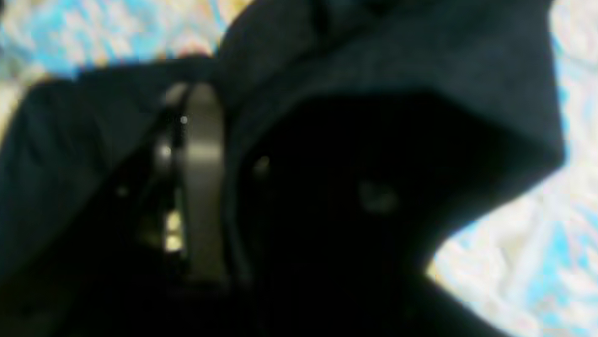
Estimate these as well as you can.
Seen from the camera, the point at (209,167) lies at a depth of 9.3 centimetres.
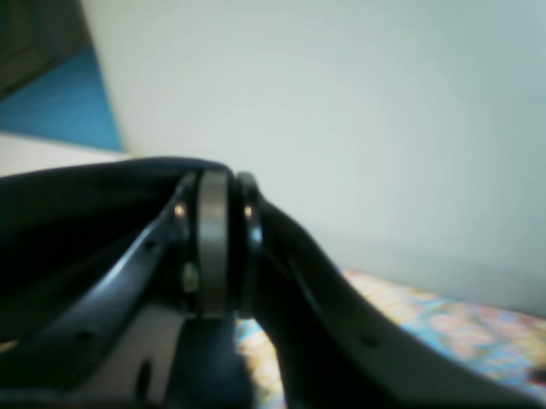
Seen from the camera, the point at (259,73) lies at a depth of 43.3 centimetres.
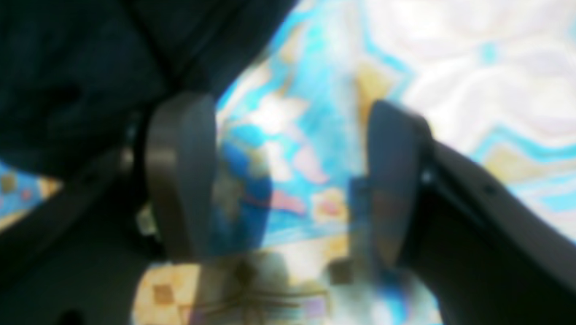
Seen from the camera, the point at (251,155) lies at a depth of 13.9 centimetres.
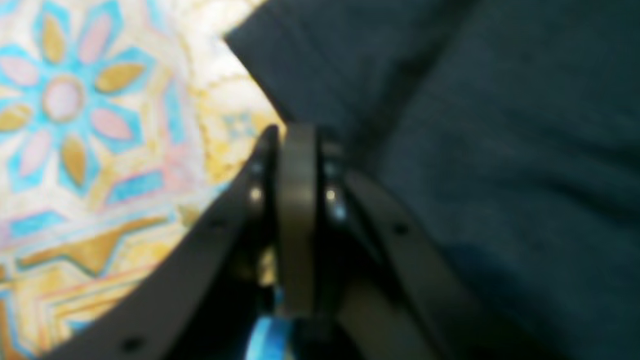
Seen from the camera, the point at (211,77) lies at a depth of 14.8 centimetres.
